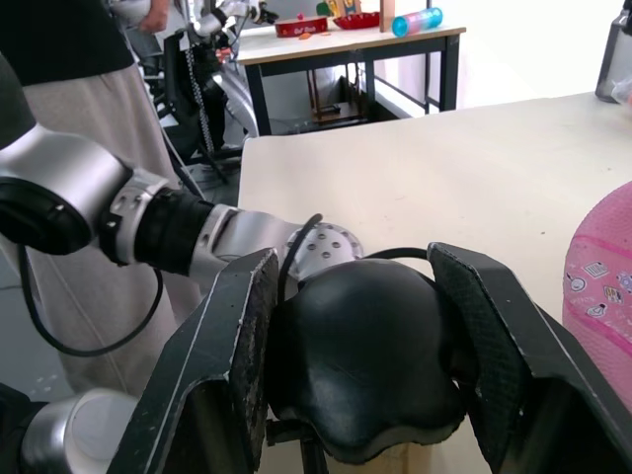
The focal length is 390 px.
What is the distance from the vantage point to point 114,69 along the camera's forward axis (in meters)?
0.649

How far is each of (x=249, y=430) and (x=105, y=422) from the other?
36.2cm

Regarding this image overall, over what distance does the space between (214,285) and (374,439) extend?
4.1 cm

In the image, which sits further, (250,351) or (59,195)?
(59,195)

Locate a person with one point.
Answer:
(69,59)

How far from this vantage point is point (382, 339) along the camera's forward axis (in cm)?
7.4

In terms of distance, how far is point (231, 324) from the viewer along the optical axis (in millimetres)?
66

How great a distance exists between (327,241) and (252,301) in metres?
0.193

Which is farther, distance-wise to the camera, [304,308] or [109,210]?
[109,210]

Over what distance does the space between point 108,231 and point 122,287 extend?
0.463m

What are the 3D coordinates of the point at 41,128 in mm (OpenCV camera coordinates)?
(-195, -76, 270)

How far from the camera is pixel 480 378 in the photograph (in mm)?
72

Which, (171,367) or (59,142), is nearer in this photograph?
(171,367)

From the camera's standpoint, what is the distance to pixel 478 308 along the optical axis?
7.3 centimetres

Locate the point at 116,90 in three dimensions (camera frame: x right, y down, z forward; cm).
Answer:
(-35.4, -25.6, 67.2)

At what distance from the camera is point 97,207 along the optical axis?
26.9 centimetres

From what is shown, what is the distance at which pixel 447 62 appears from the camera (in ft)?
4.362

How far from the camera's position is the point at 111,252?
280 mm
